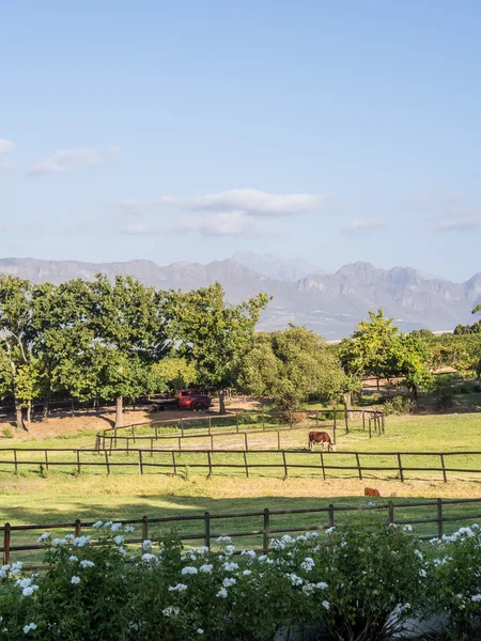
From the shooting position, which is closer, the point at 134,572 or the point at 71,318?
the point at 134,572

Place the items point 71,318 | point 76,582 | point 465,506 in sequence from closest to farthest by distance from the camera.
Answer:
point 76,582, point 465,506, point 71,318

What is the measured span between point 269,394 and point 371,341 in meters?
12.0

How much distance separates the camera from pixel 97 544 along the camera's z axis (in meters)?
8.33

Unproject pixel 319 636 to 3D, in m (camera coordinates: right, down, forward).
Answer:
(0.99, 3.98, 9.44)

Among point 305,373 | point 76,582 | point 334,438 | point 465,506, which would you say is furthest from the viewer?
point 305,373

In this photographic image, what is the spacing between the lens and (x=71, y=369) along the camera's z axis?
58094 mm

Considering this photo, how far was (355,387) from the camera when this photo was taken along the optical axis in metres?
54.2

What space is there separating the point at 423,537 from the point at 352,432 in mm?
28119

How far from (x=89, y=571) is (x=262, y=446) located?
3224cm

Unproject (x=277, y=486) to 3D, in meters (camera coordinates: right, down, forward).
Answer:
(1.31, 5.89, 26.53)

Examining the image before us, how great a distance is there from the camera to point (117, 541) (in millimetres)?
7969

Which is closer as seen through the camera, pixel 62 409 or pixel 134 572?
pixel 134 572

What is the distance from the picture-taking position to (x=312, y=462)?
32.5 m

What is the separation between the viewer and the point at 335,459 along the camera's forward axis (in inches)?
1302

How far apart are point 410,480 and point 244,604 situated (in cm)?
1985

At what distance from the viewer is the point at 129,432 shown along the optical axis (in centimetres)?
4875

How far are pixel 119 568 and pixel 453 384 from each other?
63.9 m

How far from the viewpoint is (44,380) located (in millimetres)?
60594

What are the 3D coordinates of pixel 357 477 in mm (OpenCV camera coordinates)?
(4354, 5825, 27844)

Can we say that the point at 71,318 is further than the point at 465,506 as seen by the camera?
Yes

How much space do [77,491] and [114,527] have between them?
20116 mm

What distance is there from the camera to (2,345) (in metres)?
63.2
